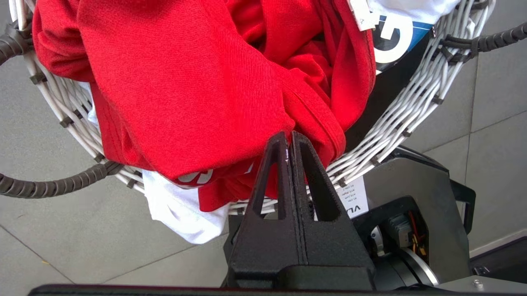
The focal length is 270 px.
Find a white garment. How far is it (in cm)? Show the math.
Position in the image: (198, 225)
Opposite edges: (145, 190), (222, 230)
Size in the image = sqrt((222 - 145)**2 + (230 - 190)**2) = 87 px
Real size ~ 8.8 cm
Distance = focal length * real size / size in the image = 270 * 8.8 / 87 = 27.3 cm
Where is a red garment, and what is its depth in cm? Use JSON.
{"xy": [218, 72], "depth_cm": 12.1}
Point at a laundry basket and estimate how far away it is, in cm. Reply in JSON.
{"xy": [420, 98], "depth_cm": 27.5}
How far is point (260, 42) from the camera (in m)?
0.162
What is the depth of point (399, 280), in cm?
44.4
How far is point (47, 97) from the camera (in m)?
0.204
